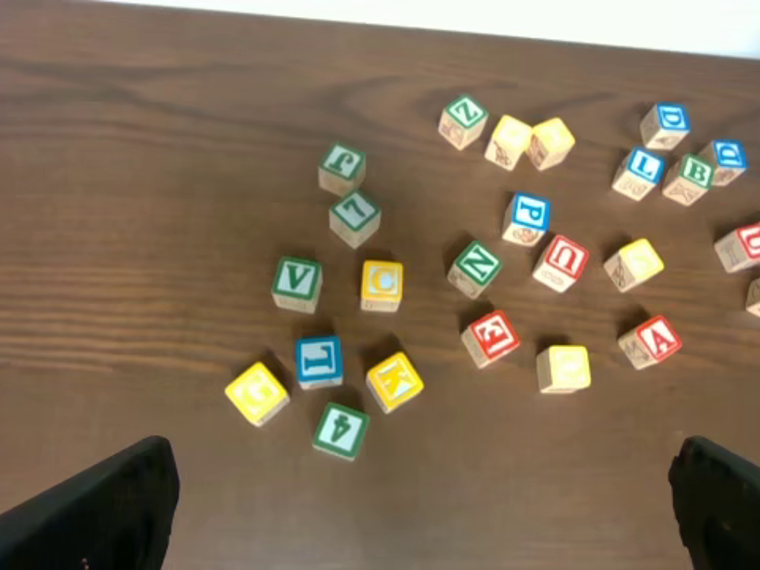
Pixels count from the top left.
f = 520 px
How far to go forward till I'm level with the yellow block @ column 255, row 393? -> About 8.1in.
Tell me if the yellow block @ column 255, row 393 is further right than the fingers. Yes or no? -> No.
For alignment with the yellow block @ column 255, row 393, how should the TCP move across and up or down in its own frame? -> Left by 4.3in and down by 5.6in.
